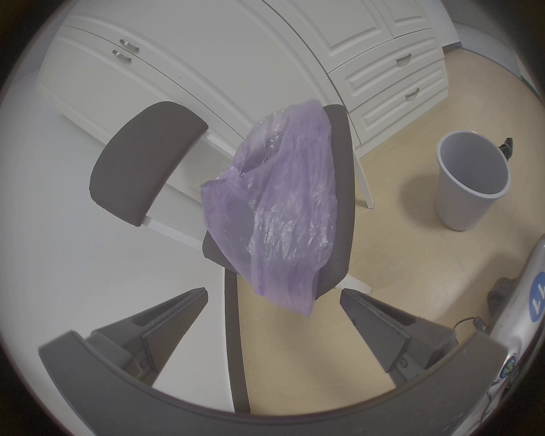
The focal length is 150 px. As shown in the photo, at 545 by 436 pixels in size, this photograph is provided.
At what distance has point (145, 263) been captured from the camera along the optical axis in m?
0.52

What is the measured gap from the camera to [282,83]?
1.288ft

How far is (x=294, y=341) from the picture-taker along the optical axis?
1.585 ft

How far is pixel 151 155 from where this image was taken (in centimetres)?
29.7

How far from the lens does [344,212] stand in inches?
5.84

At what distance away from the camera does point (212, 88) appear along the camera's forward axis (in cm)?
37.2

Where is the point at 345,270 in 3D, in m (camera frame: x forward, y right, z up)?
(0.129, 0.070, -0.050)

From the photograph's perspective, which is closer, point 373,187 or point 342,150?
point 342,150

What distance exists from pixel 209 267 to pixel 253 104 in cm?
82.4

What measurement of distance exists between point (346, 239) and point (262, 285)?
0.311 feet

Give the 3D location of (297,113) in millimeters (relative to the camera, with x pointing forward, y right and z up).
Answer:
(257, 52, 213)

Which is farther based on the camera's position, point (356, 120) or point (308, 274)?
point (356, 120)

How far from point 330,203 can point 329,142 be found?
107mm

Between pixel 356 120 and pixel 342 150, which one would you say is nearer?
pixel 342 150

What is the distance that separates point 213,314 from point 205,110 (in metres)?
0.90

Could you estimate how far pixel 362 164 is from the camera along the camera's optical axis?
2.133ft

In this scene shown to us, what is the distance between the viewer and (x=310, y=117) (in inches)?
8.98

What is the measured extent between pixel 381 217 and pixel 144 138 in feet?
2.68

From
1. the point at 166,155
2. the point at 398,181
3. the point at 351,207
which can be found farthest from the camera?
the point at 398,181

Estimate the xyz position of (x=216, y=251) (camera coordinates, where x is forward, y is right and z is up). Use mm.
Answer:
(307, -123, -72)

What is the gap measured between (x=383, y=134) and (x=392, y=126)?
68 millimetres

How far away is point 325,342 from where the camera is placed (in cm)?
41.1

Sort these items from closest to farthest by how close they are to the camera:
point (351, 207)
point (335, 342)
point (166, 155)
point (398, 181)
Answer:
point (351, 207), point (166, 155), point (335, 342), point (398, 181)
